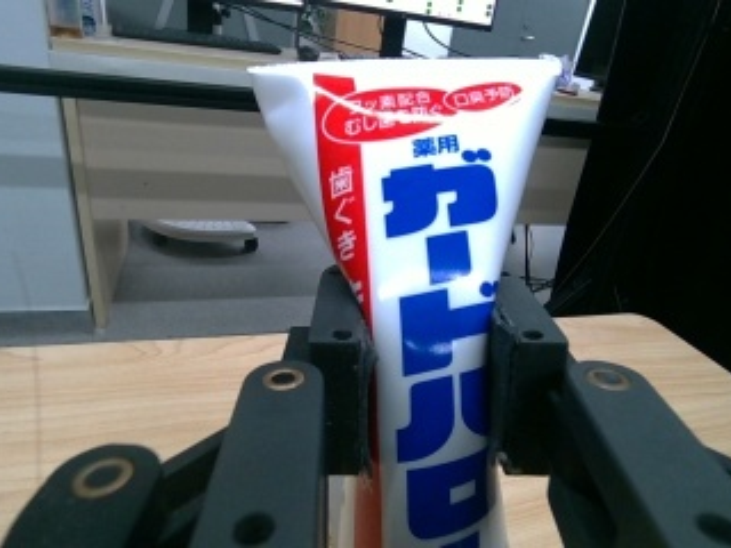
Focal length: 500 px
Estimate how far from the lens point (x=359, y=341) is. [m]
About 0.077 m from the camera.

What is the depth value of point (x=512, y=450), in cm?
About 8.3 cm.

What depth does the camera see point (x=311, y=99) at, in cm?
Around 8.3 cm.

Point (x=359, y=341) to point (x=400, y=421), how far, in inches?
Looks like 0.8 in.

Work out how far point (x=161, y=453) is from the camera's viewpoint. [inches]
Estimated at 11.7 in.

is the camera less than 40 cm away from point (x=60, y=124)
Nope.

